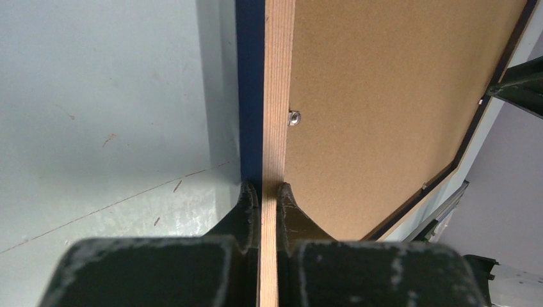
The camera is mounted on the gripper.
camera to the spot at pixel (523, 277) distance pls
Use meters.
0.477 m

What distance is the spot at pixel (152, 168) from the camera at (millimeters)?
114 mm

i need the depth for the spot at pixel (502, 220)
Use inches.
29.0 in

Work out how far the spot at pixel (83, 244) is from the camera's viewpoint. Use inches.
1.4 in

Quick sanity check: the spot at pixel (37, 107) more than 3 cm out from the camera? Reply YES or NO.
YES

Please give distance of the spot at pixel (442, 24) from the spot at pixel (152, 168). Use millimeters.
250 mm

